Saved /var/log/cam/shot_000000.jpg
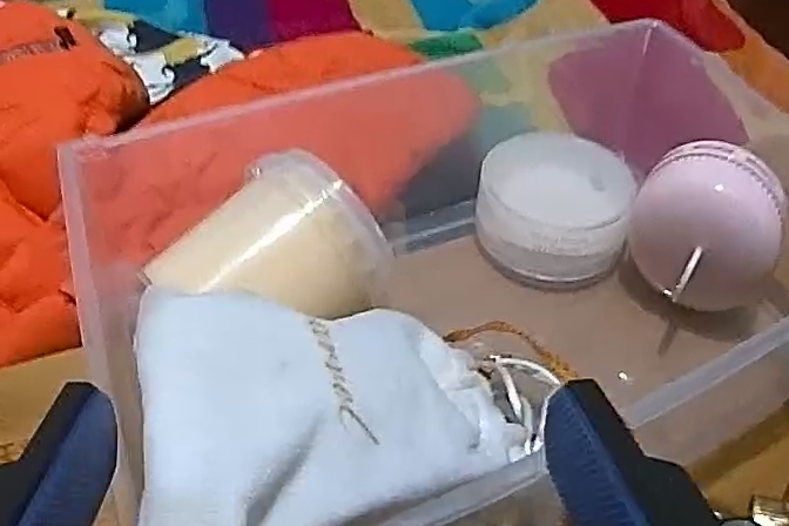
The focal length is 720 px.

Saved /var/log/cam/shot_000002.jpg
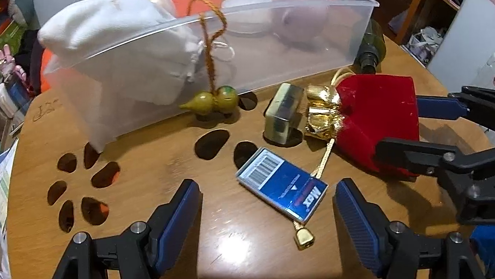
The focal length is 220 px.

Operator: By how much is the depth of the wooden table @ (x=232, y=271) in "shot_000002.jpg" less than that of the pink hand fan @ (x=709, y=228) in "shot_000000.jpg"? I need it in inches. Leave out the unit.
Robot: 5.2
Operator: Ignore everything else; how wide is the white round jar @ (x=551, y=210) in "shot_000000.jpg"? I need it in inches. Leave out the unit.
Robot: 2.4
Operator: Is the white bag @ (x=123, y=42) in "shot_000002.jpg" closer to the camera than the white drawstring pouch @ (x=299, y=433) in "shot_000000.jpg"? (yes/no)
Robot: Yes.
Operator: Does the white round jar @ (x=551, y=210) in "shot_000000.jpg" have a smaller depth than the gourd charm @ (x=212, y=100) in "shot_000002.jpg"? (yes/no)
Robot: No.
